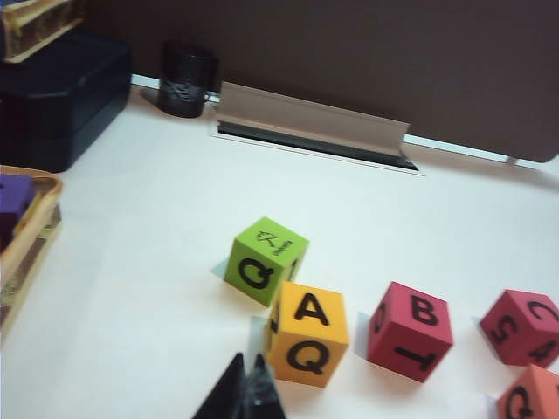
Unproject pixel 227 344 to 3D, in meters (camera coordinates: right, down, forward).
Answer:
(-0.046, 0.104, 0.308)

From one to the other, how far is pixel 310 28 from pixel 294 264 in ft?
1.586

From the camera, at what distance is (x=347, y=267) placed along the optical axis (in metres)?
0.432

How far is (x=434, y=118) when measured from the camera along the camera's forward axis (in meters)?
0.817

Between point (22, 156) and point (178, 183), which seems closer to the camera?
point (22, 156)

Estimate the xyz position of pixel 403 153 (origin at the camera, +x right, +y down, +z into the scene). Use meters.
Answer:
(0.233, -0.115, 0.796)

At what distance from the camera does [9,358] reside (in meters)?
0.254

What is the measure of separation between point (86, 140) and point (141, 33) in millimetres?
268

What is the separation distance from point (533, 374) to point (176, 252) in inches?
12.32

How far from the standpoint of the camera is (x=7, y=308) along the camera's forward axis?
0.894ft

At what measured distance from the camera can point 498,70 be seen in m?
0.775

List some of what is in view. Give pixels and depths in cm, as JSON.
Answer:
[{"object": "yellow block", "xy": [307, 334], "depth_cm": 27.2}]

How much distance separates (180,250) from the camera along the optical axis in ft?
1.254

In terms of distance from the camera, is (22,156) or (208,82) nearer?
(22,156)

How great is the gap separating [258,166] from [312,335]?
13.56 inches

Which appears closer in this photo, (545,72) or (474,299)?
(474,299)

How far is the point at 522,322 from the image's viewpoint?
36.2 centimetres

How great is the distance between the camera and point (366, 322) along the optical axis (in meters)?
0.370
